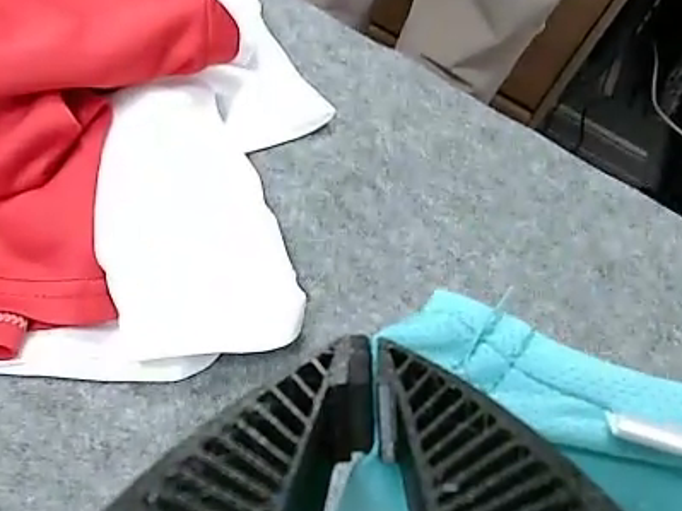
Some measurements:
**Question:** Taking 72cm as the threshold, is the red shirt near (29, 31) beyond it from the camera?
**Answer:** no

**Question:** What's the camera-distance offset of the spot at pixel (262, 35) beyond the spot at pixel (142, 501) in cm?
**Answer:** About 37cm further away.

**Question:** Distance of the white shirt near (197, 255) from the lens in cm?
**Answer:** The white shirt near (197, 255) sits about 36cm away.

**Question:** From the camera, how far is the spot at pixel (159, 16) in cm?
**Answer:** I'd estimate 40cm.

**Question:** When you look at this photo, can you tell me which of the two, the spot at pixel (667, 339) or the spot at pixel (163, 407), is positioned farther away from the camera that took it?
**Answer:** The spot at pixel (667, 339) is further.

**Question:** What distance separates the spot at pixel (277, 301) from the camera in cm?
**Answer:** Maybe 36cm.

